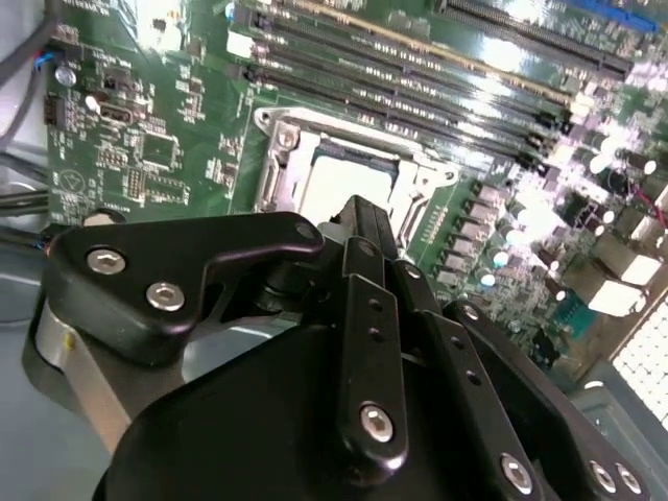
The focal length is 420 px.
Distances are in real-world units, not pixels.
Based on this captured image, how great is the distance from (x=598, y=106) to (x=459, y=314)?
0.477 feet

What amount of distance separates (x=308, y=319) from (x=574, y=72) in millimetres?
170

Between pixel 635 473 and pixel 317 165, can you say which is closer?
pixel 635 473

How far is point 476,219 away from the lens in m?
0.216

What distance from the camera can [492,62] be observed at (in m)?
0.183

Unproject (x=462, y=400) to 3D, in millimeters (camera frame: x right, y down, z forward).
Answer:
(25, 29, 78)

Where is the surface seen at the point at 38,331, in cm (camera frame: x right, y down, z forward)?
(-5.6, 1.6, 7.8)

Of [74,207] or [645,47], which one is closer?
[645,47]

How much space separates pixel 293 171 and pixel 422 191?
6.5 cm

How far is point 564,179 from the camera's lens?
21.2 cm

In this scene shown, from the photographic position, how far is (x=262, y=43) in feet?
0.568

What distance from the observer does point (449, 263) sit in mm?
228

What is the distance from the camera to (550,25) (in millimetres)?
176

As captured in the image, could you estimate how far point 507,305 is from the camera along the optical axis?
251mm

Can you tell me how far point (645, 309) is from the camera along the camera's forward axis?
21.1 cm

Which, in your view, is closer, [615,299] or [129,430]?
[129,430]

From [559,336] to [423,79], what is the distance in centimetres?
18.1

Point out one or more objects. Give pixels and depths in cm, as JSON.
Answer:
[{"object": "pale cpu", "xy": [344, 180], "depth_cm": 20.1}]
